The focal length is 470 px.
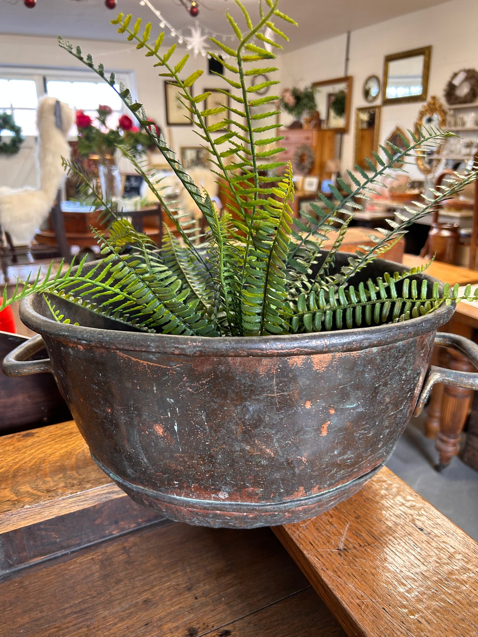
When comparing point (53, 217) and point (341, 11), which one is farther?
point (341, 11)

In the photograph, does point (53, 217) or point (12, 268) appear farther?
point (12, 268)

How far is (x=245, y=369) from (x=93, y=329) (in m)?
0.12

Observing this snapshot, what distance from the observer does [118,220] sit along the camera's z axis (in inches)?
19.0

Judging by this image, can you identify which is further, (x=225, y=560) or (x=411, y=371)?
(x=225, y=560)

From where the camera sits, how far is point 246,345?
12.6 inches

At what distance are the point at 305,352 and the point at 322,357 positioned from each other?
0.02 m

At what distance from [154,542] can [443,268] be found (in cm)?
166

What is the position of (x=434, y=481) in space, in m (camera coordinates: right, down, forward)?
(0.61, 0.51, 1.48)

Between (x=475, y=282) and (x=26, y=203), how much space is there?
264 cm

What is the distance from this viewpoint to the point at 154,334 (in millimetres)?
332

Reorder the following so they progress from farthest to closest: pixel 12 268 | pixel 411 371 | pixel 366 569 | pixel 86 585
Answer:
pixel 12 268, pixel 86 585, pixel 366 569, pixel 411 371

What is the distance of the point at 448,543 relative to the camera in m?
0.57

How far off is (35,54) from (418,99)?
4.51 m

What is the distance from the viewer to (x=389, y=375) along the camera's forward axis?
378 mm

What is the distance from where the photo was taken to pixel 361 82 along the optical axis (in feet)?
17.7

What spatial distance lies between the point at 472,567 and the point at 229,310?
0.41m

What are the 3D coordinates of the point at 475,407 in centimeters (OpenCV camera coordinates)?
(75, 28, 150)

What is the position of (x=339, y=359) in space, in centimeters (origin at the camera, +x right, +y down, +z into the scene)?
(7, 3, 35)

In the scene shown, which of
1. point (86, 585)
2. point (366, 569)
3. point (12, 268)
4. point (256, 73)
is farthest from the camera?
point (12, 268)

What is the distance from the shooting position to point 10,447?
0.72 meters

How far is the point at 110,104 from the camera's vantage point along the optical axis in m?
6.12

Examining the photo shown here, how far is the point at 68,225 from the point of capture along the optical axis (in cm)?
334
